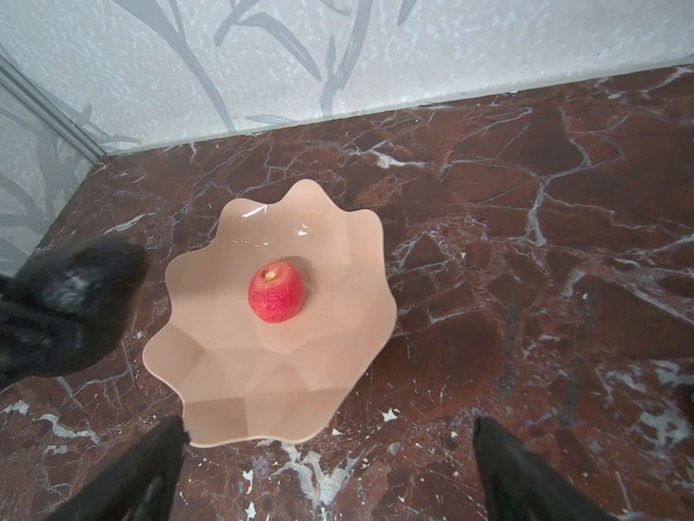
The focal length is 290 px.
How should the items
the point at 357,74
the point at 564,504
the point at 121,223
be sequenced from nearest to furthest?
1. the point at 564,504
2. the point at 357,74
3. the point at 121,223

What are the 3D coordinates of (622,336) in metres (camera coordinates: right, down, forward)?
(0.218, 0.057, 0.252)

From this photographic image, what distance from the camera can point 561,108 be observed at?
14.84 inches

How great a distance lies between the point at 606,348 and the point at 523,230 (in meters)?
0.12

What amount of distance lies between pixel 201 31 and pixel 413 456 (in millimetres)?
584

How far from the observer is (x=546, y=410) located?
23.9 cm

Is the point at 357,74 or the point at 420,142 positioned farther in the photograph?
the point at 357,74

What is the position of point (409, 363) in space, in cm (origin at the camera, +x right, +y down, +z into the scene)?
(5.6, 8.9, 27.6)

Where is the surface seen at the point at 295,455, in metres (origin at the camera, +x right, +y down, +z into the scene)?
(-0.048, 0.164, 0.260)

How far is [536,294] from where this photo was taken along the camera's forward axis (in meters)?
0.28

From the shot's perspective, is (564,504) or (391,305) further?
(391,305)

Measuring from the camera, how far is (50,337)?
0.453 feet

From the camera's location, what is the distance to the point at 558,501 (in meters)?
0.06

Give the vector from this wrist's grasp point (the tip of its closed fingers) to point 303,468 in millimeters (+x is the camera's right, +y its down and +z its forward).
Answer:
(-30, 119, 160)

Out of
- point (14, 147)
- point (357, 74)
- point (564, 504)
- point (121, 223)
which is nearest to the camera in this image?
point (564, 504)

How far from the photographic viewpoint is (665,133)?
329mm

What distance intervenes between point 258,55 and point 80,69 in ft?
1.18

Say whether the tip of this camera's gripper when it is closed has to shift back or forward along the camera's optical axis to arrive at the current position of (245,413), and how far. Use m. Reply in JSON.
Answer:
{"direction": "forward", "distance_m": 0.154}

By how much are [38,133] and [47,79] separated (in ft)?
0.38

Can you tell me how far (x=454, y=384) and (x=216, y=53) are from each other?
54.8 cm

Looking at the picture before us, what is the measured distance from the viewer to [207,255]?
0.34 meters

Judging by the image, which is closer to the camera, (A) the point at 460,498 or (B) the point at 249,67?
(A) the point at 460,498

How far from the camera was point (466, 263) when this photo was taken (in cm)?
31.0

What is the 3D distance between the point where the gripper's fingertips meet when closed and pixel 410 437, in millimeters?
188

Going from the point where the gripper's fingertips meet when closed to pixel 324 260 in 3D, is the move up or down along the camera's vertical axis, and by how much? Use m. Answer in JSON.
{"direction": "up", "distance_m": 0.051}

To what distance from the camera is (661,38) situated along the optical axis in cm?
38.5

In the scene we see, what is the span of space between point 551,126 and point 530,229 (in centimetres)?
14.2
